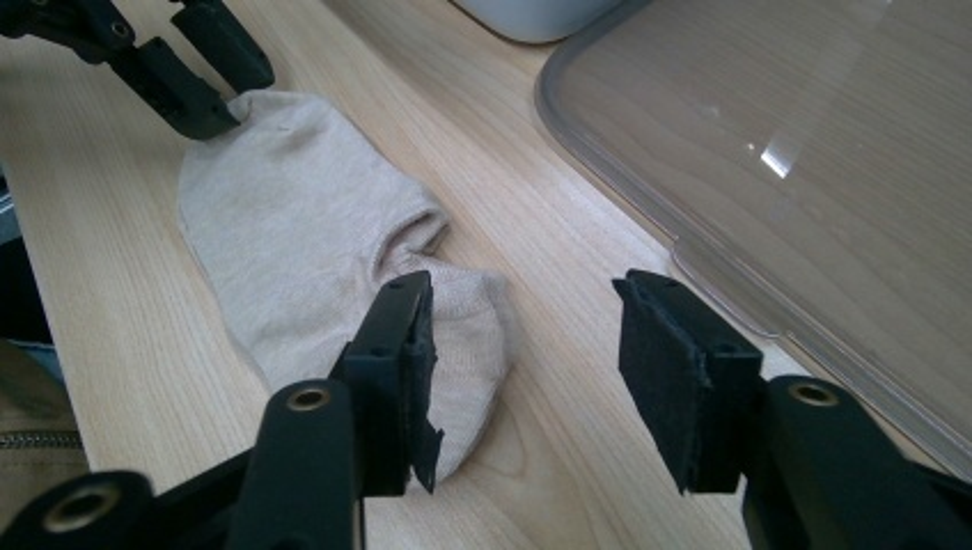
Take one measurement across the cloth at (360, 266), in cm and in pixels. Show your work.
True span ≈ 9.0 cm
Edges: (265, 373), (428, 190)
Apparent span = √((428 - 265)² + (373 - 190)²) = 245 px
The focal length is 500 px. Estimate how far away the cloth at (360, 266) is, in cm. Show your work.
Distance from the camera = focal length · true span / apparent span = 500 · 9.0 / 245 = 18.4 cm
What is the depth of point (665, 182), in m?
0.184
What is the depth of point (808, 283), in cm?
16.0
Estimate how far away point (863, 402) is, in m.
0.145
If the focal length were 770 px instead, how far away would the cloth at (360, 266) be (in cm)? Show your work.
Distance from the camera = focal length · true span / apparent span = 770 · 9.0 / 245 = 28.3 cm
